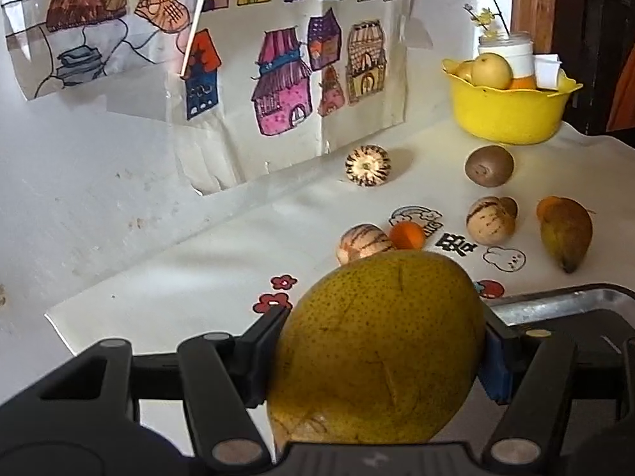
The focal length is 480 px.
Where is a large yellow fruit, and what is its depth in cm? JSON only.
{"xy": [377, 357], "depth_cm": 10.2}
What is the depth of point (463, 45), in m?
0.766
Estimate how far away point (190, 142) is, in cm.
41.8
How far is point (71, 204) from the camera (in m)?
0.341
